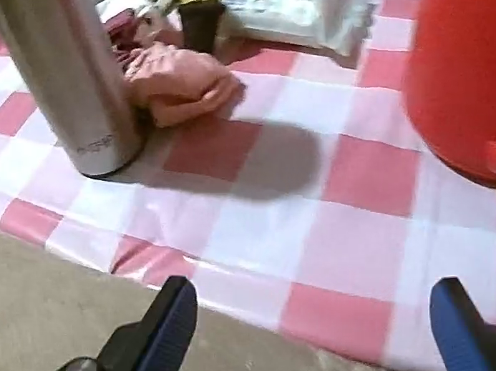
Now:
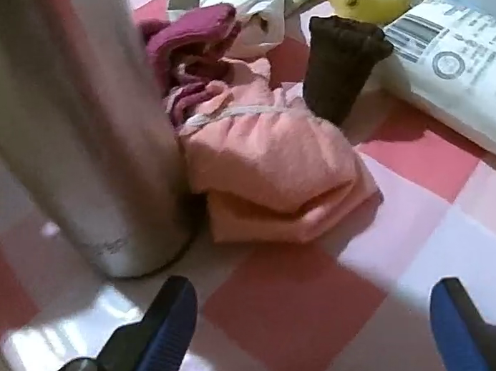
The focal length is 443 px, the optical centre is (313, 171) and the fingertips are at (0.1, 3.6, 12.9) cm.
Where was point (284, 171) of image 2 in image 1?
[186, 74]
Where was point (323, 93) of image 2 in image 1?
[195, 43]
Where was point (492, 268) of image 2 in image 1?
[319, 97]
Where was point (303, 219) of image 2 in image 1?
[204, 97]
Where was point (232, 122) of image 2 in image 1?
[151, 63]
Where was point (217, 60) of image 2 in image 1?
[132, 40]
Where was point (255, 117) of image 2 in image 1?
[163, 57]
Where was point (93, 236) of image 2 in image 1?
[93, 138]
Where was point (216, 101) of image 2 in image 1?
[139, 58]
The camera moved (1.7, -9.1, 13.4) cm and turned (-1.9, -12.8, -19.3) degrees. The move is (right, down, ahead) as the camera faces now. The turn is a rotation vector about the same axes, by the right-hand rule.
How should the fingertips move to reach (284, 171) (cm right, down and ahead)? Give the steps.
Match in image 1: (186, 74)
Lens distortion: too large to triangulate
Depth ≈ 16.6 cm
Right of the camera = (x - centre x) × depth / focal length = (284 - 313) × 16.6 / 443 = -1.1 cm
Down from the camera = (y - centre y) × depth / focal length = (171 - 171) × 16.6 / 443 = 0.0 cm
Offset = (right, down, depth) - fingertips = (-1.1, 0.0, 16.6) - (0.1, 3.6, 12.9) = (-1.2, -3.6, 3.7) cm
If I closed now, would that point be between the fingertips? no
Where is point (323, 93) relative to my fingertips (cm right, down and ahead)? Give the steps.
Match in image 1: (195, 43)
Lens distortion: too large to triangulate
Depth ≈ 21.9 cm
Right of the camera = (x - centre x) × depth / focal length = (323 - 313) × 21.9 / 443 = 0.5 cm
Down from the camera = (y - centre y) × depth / focal length = (93 - 171) × 21.9 / 443 = -3.9 cm
Offset = (right, down, depth) - fingertips = (0.5, -3.9, 21.9) - (0.1, 3.6, 12.9) = (0.4, -7.5, 9.0) cm
If I closed now, would that point be between the fingertips? no
